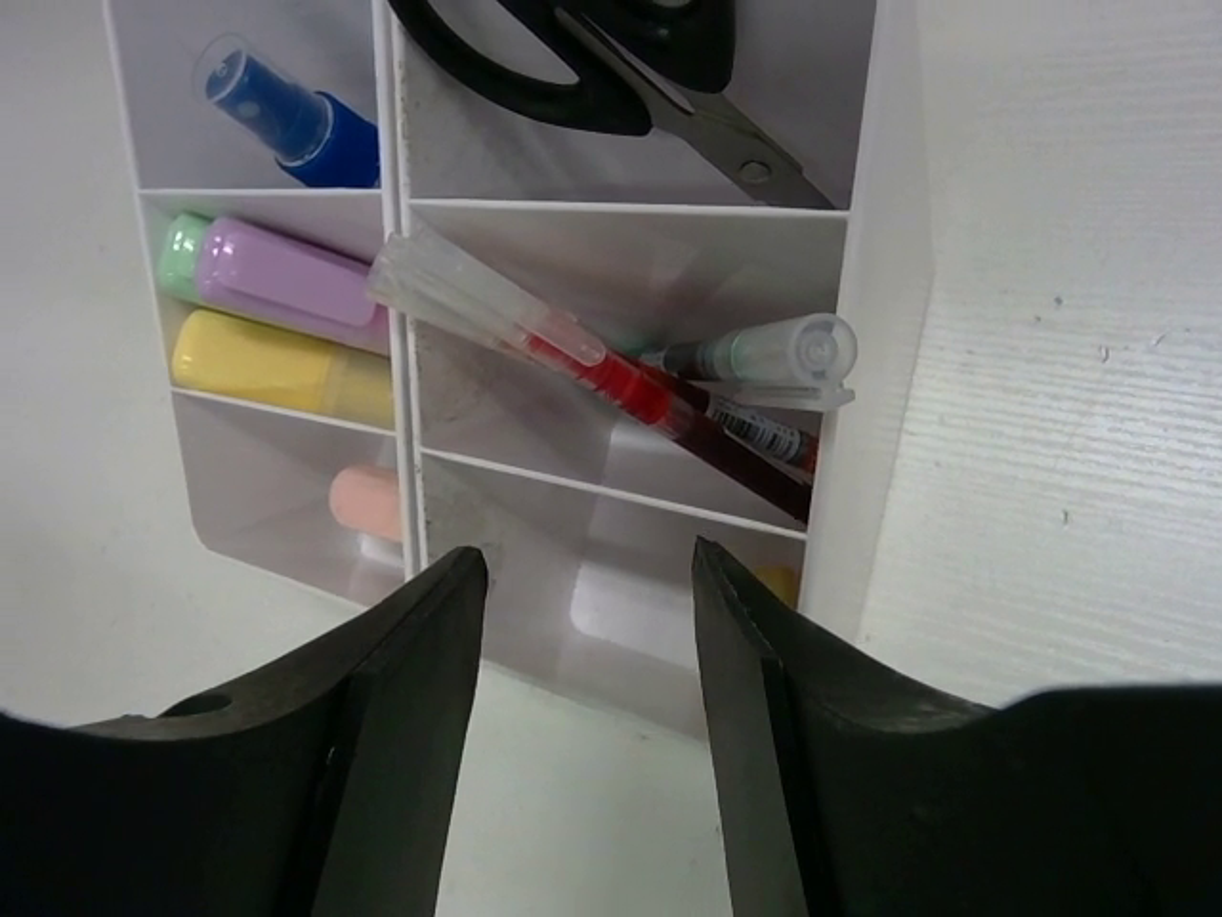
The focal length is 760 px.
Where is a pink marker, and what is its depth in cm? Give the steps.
Pixel: (260, 276)
Edge pixels: (286, 326), (310, 245)
Size in pixels = √((310 − 286)² + (326 − 245)²) = 84 px
Actual size ≈ 2.3 cm
Distance from the camera = focal length × actual size / size in pixels = 760 × 2.3 / 84 = 20.8 cm
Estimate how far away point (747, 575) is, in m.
0.12
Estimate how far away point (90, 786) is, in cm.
4.3
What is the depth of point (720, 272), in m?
0.15
